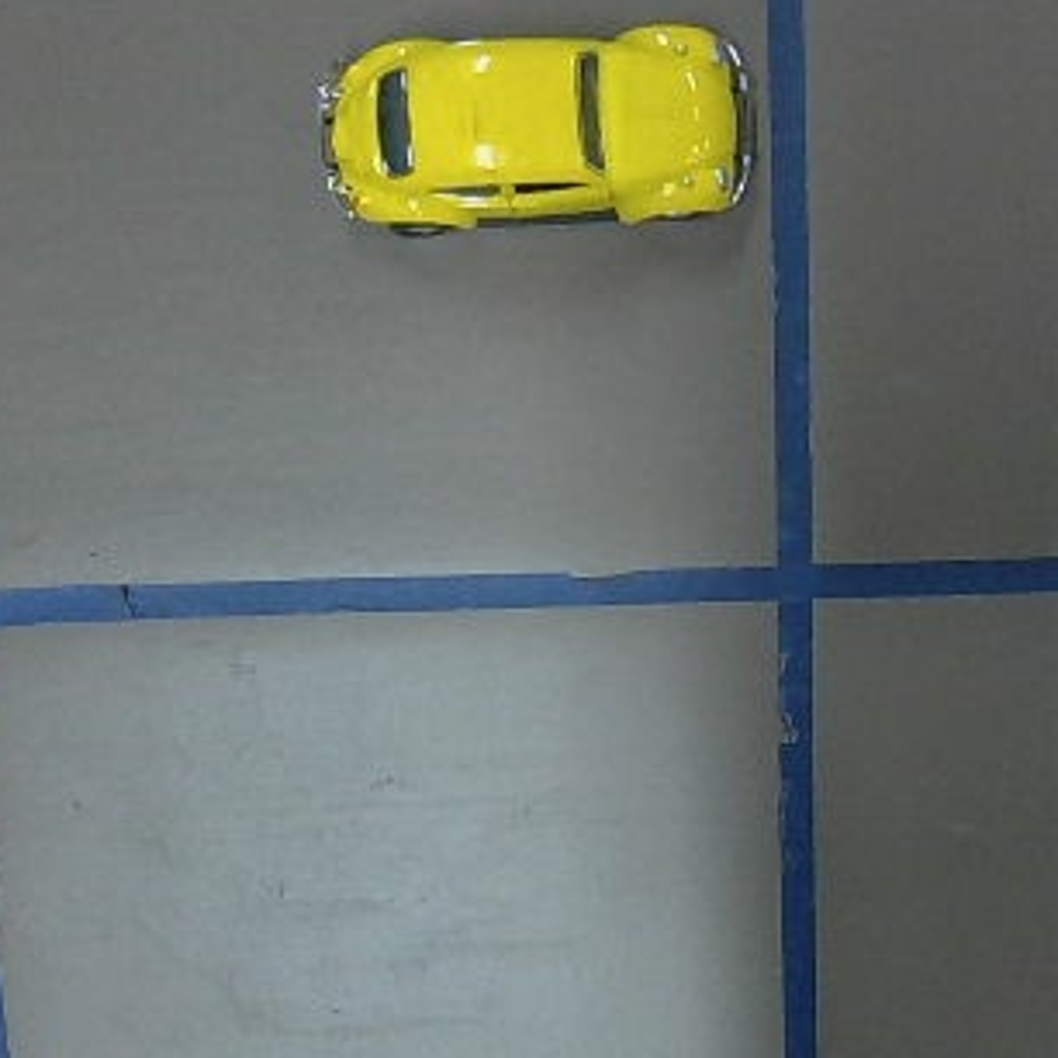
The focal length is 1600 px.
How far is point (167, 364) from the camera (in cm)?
44.6
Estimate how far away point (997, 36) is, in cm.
43.4
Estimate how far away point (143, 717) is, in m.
0.463
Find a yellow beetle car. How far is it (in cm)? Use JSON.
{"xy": [444, 136], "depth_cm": 40.9}
